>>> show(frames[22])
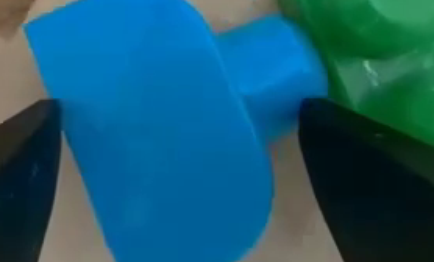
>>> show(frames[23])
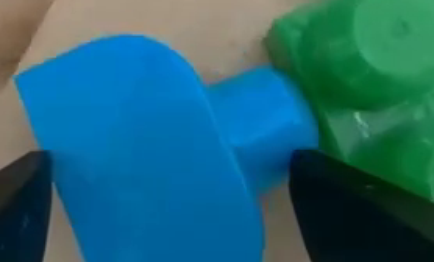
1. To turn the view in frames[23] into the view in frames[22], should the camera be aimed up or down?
Down.
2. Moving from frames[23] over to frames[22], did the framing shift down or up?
Down.
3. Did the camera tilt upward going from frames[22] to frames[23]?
Yes.
